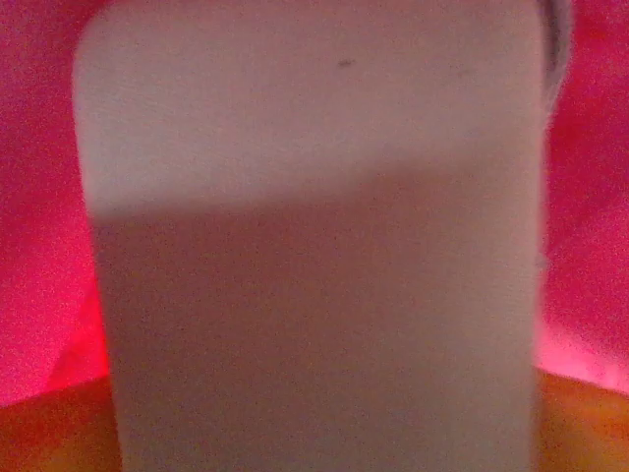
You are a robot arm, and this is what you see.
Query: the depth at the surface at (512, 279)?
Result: 5.5 cm
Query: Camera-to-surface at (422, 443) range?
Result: 5.8 cm
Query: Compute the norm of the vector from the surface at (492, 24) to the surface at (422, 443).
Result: 5.9 cm
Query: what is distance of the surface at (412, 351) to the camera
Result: 5.6 cm
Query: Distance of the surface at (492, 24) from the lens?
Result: 4.8 cm
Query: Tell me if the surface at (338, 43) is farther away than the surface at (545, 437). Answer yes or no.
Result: no
